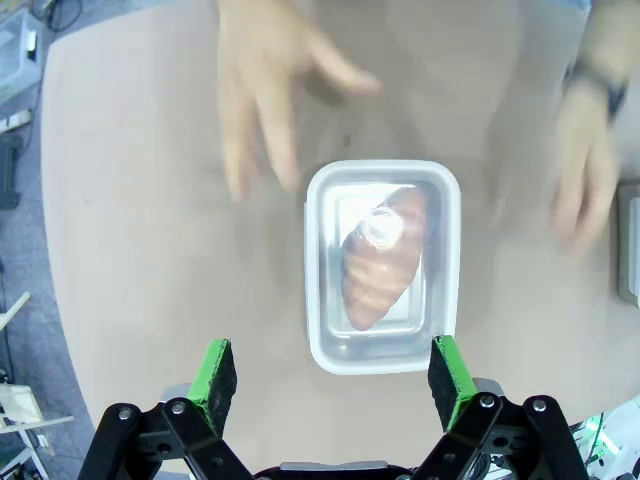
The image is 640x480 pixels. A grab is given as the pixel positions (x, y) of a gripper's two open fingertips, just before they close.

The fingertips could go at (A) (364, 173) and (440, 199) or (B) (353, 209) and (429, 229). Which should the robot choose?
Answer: B

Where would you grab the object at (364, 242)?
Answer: [[333, 247], [423, 263]]

